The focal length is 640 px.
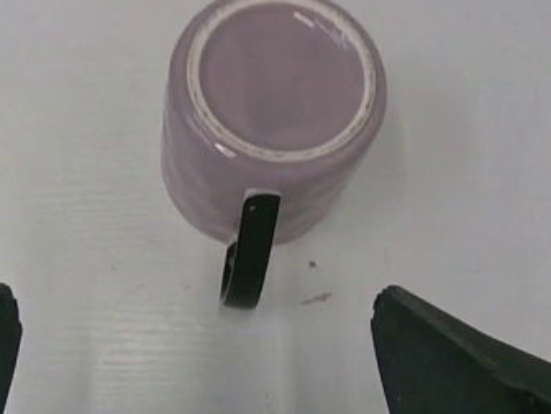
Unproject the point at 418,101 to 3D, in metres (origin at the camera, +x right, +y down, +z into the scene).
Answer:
(0.073, -0.055, 0.343)

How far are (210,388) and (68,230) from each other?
0.323ft

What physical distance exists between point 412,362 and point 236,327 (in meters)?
0.173

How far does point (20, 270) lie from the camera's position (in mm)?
283

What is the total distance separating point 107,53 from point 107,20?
0.019 m

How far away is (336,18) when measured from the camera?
0.250 meters

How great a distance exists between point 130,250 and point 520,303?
0.188 m

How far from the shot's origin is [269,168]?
0.228m

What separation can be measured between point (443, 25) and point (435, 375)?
282 millimetres

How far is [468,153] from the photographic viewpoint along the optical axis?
338mm

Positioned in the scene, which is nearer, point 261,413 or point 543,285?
point 261,413

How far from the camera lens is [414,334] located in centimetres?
12.6

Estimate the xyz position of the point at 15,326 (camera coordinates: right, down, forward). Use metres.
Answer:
(-0.060, 0.027, 0.141)

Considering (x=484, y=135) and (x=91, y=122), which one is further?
(x=484, y=135)

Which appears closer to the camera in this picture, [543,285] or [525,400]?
[525,400]

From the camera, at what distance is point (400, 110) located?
0.339m

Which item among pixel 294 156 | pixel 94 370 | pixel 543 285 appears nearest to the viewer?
pixel 294 156

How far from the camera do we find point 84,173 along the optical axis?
0.989 feet

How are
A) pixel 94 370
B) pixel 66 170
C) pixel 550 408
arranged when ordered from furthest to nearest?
pixel 66 170
pixel 94 370
pixel 550 408

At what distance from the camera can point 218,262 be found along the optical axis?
0.984ft

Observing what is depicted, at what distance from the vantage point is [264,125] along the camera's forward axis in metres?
0.234

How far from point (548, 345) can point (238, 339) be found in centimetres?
14.7

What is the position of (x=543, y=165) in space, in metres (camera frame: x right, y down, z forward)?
(0.136, -0.021, 0.343)
